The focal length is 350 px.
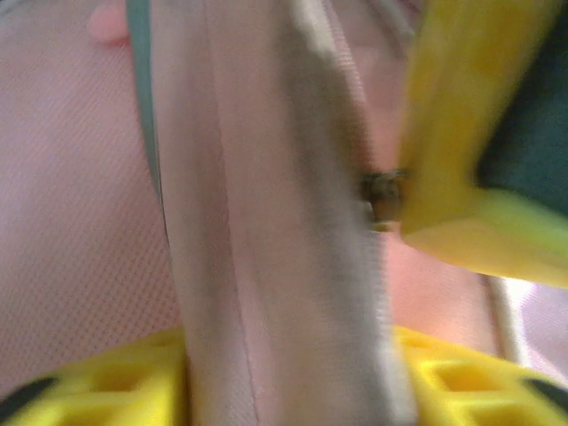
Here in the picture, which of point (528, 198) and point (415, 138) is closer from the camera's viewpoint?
point (528, 198)

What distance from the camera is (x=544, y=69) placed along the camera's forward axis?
1.11 inches

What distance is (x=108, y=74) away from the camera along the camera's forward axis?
16.0 centimetres

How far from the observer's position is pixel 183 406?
7.4 cm

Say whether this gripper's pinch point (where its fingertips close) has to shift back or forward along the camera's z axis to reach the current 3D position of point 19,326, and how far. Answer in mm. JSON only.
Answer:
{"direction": "forward", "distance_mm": 33}

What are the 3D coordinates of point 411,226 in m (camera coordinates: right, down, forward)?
(0.022, 0.002, 0.060)

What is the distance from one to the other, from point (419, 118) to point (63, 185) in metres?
0.140

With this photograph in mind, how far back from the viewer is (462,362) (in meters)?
0.072

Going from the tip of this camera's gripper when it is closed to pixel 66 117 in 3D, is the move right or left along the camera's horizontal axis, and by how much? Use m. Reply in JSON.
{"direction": "left", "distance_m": 0.098}

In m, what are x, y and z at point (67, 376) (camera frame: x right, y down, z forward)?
(-0.040, 0.030, 0.065)

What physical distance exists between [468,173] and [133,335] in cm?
11.9

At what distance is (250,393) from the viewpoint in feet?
0.237

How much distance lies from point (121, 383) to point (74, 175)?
10.3 cm

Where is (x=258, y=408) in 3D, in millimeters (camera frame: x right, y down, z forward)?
(-5, 40, 71)

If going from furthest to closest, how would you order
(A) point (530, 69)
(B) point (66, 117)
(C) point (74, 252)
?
1. (B) point (66, 117)
2. (C) point (74, 252)
3. (A) point (530, 69)

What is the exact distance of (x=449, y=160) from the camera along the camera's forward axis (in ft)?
0.145

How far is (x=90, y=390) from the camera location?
0.216 feet

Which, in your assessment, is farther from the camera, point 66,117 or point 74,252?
point 66,117

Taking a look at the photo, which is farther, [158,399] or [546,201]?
[158,399]

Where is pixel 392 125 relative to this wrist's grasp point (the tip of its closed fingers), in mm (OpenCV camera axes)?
(42, -69, 44)

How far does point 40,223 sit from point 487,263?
0.504 feet

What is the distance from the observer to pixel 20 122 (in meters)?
0.157

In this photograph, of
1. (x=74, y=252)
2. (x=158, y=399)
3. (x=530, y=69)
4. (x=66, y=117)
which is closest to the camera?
(x=530, y=69)

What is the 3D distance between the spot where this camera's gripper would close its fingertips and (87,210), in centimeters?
9.7

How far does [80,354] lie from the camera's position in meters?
0.122

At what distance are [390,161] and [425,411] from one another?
0.095 m
